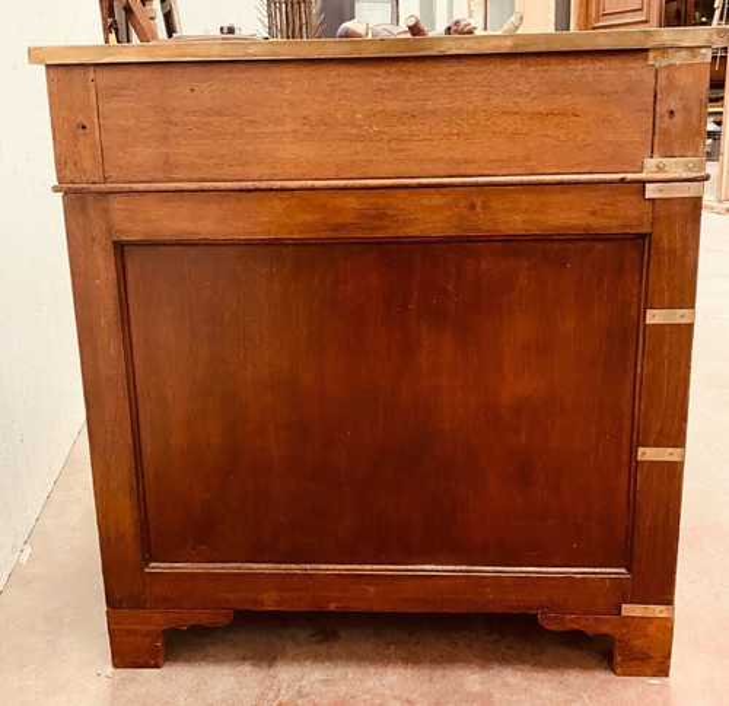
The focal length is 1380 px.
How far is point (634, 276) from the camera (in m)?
1.614
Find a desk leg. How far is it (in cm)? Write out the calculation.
Pixel: (627, 639)
Endpoints: (540, 614), (669, 654)
Apparent size = sqrt((669 - 540)^2 + (654 - 614)^2) = 135 px
Actual size: about 17.2 cm
Depth = focal length * actual size / apparent size = 1380 * 17.2 / 135 = 175.8 cm
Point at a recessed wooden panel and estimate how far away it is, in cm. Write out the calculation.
Pixel: (376, 117)
Endpoints: (101, 121), (652, 113)
Apparent size = sqrt((652 - 101)^2 + (121 - 113)^2) = 551 px
Actual size: about 62.8 cm
Depth = focal length * actual size / apparent size = 1380 * 62.8 / 551 = 157.3 cm
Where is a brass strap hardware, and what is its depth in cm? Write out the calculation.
Pixel: (680, 56)
Endpoints: (648, 57), (710, 54)
Apparent size = sqrt((710 - 648)^2 + (57 - 54)^2) = 62 px
Actual size: about 7.0 cm
Depth = focal length * actual size / apparent size = 1380 * 7.0 / 62 = 155.8 cm
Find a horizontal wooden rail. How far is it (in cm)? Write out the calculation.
Pixel: (362, 184)
Endpoints: (53, 190), (706, 178)
Apparent size = sqrt((706 - 53)^2 + (190 - 178)^2) = 653 px
Actual size: about 74.6 cm
Depth = focal length * actual size / apparent size = 1380 * 74.6 / 653 = 157.7 cm
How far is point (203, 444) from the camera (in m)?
1.701
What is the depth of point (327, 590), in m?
1.744
